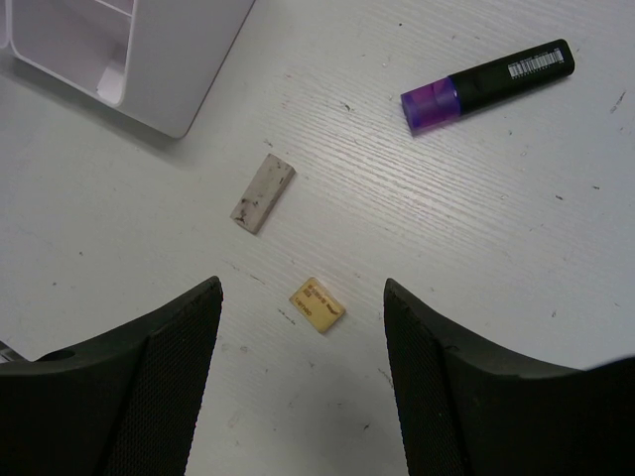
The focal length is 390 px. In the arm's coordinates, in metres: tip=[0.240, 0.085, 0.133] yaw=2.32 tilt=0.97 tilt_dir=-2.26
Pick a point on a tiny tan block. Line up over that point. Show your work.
Tiny tan block: pixel (314, 301)
Where the gripper would land: (343, 280)
Error right in the picture ≈ -0.019 m
Error up in the picture ≈ -0.014 m
Picture right, in the arm's axes = (cos(yaw), sin(yaw)) = (cos(2.32), sin(2.32)) = (-0.681, 0.732)
Picture up, in the arm's axes = (-sin(yaw), cos(yaw)) = (-0.732, -0.681)
Move = error right · picture right + error up · picture up = -0.019 · (-0.681, 0.732) + (-0.014) · (-0.732, -0.681) = (0.023, -0.004) m
Goal = tip + move = (0.240, 0.085) + (0.023, -0.004) = (0.263, 0.081) m
Length of the move = √(0.023² + (-0.004)²) = 0.023 m
Already lined up (within 0.02 m)? 0.023 ≥ 0.02, so no
